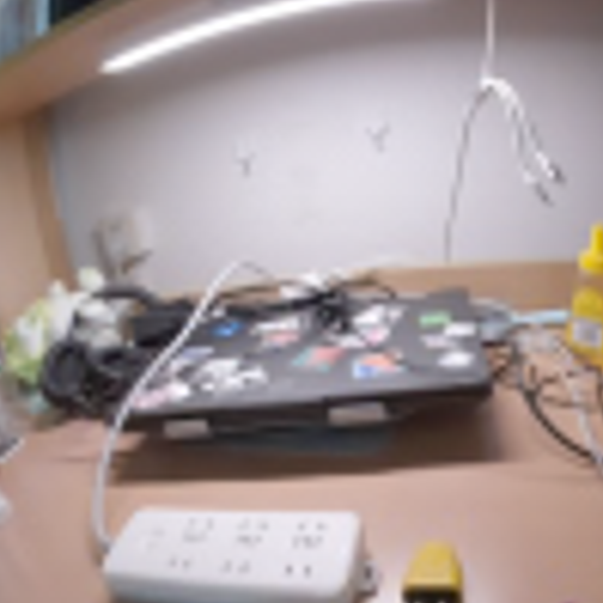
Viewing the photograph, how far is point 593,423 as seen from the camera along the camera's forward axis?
404 millimetres

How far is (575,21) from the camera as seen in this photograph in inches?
25.65

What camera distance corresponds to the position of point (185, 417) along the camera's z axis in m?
0.45

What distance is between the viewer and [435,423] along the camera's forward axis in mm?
458

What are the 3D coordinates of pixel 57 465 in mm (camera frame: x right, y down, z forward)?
(-281, 162, 530)

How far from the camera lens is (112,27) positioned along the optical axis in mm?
496

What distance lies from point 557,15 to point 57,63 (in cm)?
68.8

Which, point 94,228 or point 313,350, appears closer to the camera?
point 313,350

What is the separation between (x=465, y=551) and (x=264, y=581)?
0.13 m

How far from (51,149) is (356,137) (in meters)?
0.60

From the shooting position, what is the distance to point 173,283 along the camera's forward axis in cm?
96.4

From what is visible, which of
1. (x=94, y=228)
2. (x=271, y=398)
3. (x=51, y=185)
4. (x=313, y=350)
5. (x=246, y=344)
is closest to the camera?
(x=271, y=398)

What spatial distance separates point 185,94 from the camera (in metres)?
0.84

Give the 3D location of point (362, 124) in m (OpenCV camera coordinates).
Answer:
(0.081, -0.276, 0.794)

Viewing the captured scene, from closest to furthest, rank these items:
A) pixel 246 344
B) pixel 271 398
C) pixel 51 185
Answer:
pixel 271 398 < pixel 246 344 < pixel 51 185

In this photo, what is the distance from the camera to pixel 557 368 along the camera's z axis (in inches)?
19.80

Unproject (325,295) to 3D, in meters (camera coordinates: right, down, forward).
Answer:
(0.028, -0.008, 0.632)

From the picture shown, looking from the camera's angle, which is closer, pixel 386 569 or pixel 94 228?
pixel 386 569

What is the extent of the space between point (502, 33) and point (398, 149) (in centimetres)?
24.5

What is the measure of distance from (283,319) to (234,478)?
22.6 cm

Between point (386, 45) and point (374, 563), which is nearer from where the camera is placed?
point (374, 563)

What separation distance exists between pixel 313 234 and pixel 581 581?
694 mm

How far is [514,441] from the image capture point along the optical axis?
0.41 m
